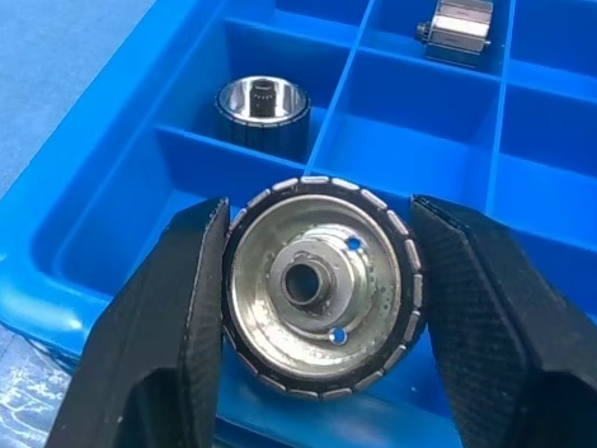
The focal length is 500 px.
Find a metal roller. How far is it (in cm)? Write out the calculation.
Pixel: (321, 303)
Opposite edges: (322, 178), (322, 396)
Span in pixels = 396 - 178 = 218 px
Actual span ≈ 3.9 cm
Distance = focal length * actual span / span in pixels = 500 * 3.9 / 218 = 8.9 cm
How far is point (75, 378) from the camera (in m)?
0.062
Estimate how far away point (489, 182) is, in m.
0.144
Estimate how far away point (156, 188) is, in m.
0.152
